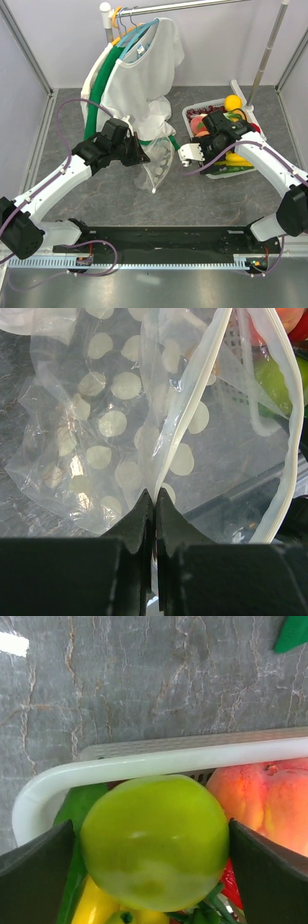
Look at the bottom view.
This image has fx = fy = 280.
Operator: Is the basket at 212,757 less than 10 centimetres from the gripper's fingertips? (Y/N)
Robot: Y
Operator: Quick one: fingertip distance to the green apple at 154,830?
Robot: around 1.1 inches
